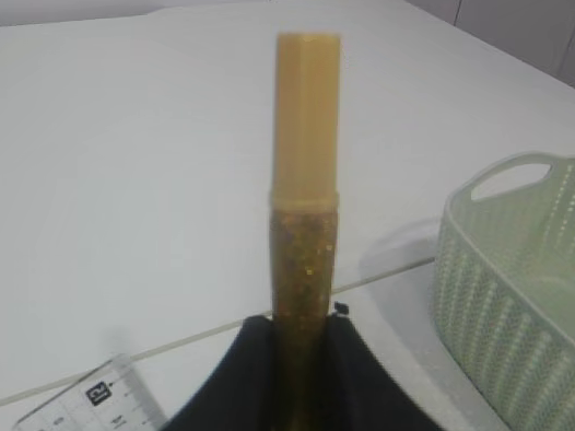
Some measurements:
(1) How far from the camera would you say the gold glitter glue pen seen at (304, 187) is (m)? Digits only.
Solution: 0.10
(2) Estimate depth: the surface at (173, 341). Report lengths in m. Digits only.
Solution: 0.32
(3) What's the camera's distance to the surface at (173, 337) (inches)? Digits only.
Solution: 13
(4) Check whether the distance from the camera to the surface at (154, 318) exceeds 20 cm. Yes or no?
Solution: Yes
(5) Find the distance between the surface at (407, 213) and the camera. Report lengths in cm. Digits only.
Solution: 44
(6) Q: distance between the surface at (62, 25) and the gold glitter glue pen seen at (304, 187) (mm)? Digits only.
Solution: 717
